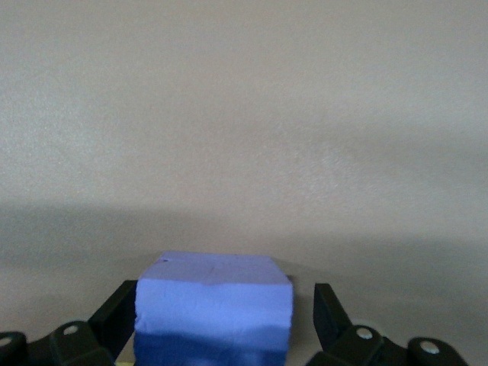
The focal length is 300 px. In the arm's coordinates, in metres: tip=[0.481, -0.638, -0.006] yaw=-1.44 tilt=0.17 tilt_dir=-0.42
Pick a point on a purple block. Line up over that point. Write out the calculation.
Purple block: at (215, 309)
Where the gripper would land: (227, 298)
Error right in the picture ≈ -0.006 m
Error up in the picture ≈ 0.013 m (measured in the arm's xy plane; from this camera angle, the point appears below the landing spot)
Picture right, in the arm's axes = (cos(yaw), sin(yaw)) = (cos(-1.44), sin(-1.44)) = (0.130, -0.991)
Picture up, in the arm's axes = (-sin(yaw), cos(yaw)) = (0.991, 0.130)
Move = error right × picture right + error up × picture up = -0.006 × (0.130, -0.991) + 0.013 × (0.991, 0.130) = (0.012, 0.008) m
New position = tip + move = (0.481, -0.638) + (0.012, 0.008) = (0.493, -0.630) m
Length of the move = √(0.012² + 0.008²) = 0.014 m
Lined up before moving (within 0.02 m)? 0.014 < 0.02, so yes
